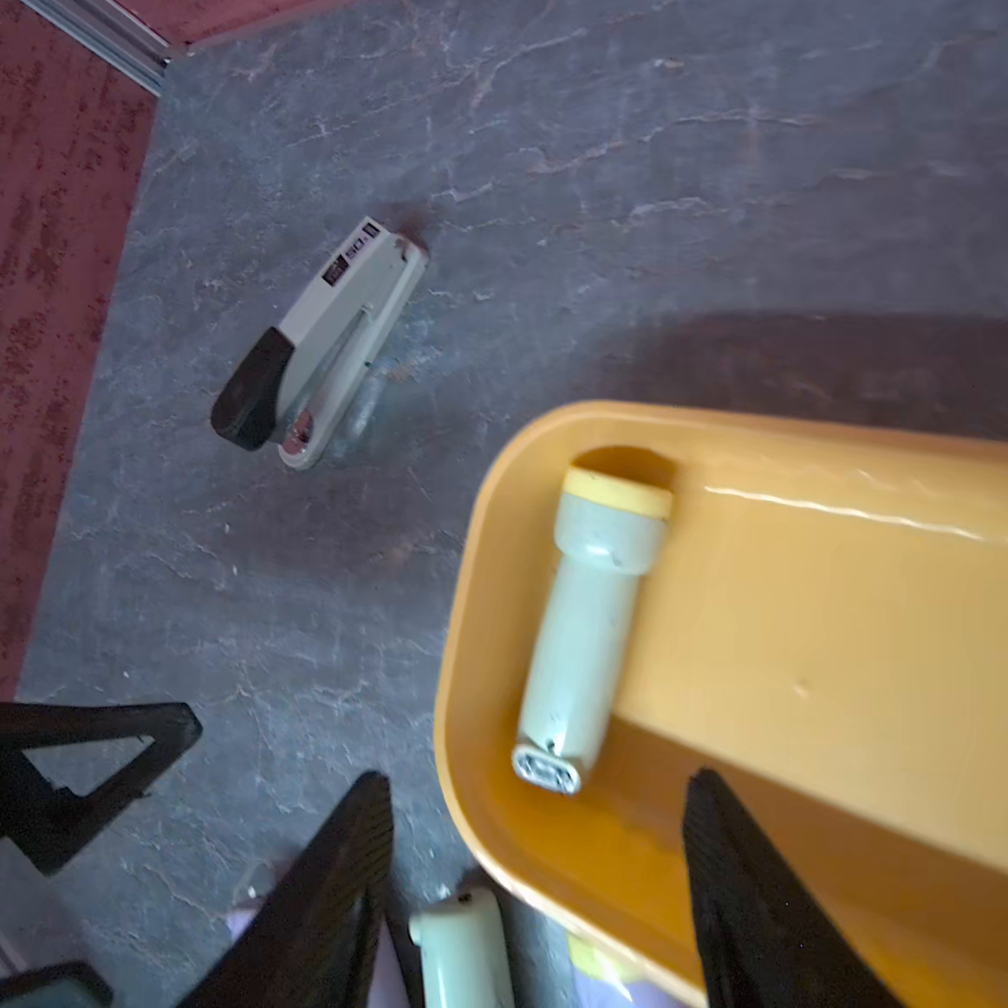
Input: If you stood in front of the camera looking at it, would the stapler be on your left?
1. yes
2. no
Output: 2. no
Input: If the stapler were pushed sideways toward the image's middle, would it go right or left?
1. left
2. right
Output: 2. right
